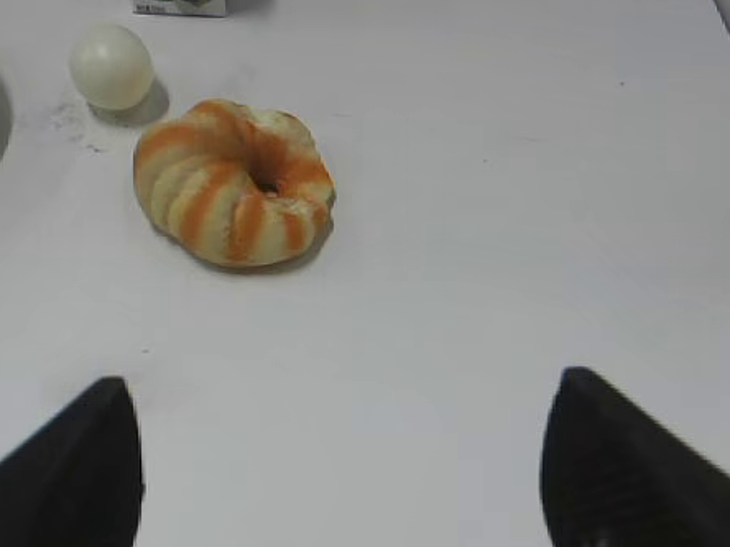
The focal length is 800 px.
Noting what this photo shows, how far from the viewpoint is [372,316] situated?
416 mm

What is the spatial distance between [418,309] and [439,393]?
5.0 cm

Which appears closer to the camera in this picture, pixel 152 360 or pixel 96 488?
pixel 96 488

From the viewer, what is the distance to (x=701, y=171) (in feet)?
1.562

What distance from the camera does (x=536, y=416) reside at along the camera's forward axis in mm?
381

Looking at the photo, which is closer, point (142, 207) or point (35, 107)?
point (142, 207)

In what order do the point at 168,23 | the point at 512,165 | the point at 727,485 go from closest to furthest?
the point at 727,485, the point at 512,165, the point at 168,23

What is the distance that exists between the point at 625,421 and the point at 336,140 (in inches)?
16.16

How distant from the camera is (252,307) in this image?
0.419 metres

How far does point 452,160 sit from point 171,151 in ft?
0.570

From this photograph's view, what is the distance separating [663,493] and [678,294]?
1.187 ft

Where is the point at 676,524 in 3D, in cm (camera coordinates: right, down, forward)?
(3.1, 2.5, 8.1)

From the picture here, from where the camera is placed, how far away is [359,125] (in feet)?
1.653

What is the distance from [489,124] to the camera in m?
0.503

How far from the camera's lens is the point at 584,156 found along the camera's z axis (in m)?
0.484

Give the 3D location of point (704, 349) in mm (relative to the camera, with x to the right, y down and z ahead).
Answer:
(167, 37, 402)

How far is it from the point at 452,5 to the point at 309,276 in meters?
0.261

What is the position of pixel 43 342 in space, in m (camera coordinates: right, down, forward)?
(-0.162, 0.035, 0.407)

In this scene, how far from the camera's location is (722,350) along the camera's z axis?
0.401 meters

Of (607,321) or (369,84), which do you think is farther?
(369,84)

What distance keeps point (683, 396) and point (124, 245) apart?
300 mm

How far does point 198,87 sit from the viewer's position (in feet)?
1.733

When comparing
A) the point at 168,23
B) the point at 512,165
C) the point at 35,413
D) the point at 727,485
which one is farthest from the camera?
the point at 168,23
